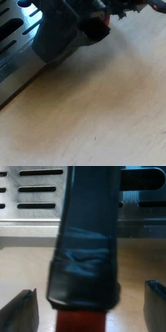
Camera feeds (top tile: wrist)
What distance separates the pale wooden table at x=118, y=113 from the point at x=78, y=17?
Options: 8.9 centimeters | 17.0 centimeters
17.0 centimeters

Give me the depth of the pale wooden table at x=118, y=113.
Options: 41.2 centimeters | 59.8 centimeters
41.2 centimeters

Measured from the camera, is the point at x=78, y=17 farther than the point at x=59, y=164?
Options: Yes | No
No

